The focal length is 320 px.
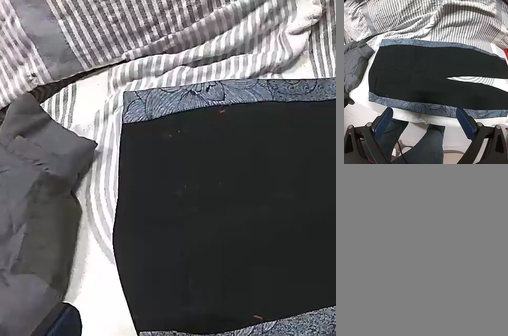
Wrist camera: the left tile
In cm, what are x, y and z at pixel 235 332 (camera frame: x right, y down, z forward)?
(6.4, 16.2, 28.5)

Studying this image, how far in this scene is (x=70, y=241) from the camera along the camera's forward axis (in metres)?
0.367

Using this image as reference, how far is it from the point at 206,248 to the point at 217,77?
0.260 metres

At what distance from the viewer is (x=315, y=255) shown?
0.976 ft

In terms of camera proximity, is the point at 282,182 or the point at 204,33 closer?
the point at 282,182

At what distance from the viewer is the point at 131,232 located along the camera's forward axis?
0.348 meters

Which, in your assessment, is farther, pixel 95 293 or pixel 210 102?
pixel 210 102

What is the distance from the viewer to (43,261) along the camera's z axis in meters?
0.336

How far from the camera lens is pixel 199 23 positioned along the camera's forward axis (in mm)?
442

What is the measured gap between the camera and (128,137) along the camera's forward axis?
415 mm

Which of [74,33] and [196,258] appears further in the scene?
[74,33]

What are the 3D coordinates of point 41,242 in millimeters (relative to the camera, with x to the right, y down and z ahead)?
(-147, 80, 344)

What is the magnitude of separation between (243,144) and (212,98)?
0.085 metres

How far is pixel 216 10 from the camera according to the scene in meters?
0.428

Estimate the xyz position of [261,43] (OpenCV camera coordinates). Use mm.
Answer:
(138, -196, 459)

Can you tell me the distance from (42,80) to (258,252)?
40.8cm

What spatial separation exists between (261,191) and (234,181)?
0.033 meters

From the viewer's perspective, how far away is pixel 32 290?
1.048 feet

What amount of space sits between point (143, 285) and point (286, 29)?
0.402 metres

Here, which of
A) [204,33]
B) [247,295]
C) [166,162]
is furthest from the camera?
[204,33]

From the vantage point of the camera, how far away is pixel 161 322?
0.303 metres

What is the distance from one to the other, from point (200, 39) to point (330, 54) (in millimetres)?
205

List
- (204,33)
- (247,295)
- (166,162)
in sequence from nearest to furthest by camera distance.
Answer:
1. (247,295)
2. (166,162)
3. (204,33)
